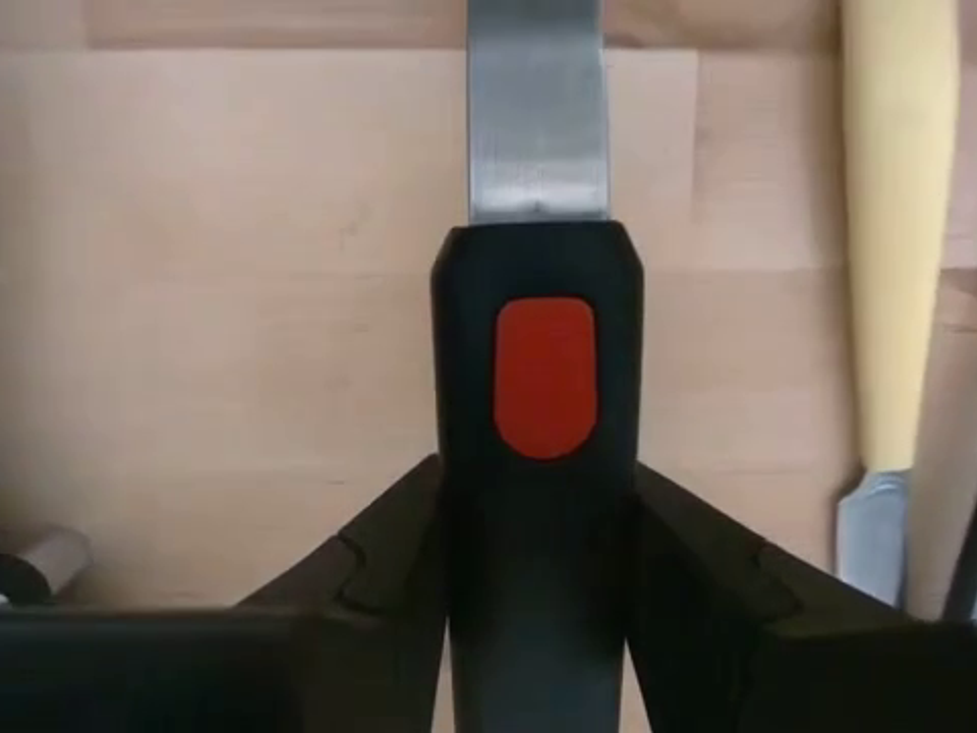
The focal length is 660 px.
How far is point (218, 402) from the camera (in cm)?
15.2
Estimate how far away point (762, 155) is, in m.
0.145
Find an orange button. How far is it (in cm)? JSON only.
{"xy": [546, 357], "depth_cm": 8.1}
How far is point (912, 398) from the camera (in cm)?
15.2
